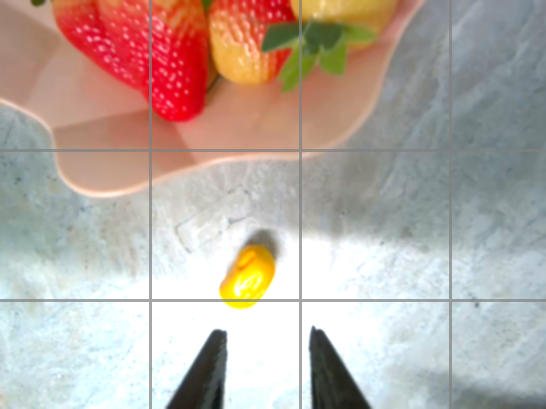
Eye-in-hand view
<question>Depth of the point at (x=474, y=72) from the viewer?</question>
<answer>14.1 centimeters.</answer>
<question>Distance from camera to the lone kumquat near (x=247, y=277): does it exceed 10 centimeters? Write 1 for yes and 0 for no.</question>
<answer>1</answer>
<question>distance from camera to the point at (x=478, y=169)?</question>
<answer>14.7 centimeters.</answer>
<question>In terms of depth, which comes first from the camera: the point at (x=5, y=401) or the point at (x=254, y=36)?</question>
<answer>The point at (x=254, y=36).</answer>
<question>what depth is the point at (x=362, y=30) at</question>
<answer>8.1 centimeters.</answer>
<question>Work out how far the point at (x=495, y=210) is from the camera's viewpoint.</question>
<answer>14.9 centimeters.</answer>
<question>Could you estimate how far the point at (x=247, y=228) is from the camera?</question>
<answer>16.7 centimeters.</answer>
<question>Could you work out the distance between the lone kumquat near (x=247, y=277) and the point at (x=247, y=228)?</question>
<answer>3.0 centimeters.</answer>
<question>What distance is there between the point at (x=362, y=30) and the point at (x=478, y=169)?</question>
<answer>11.2 centimeters.</answer>
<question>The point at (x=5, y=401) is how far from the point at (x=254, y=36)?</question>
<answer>31.1 centimeters.</answer>
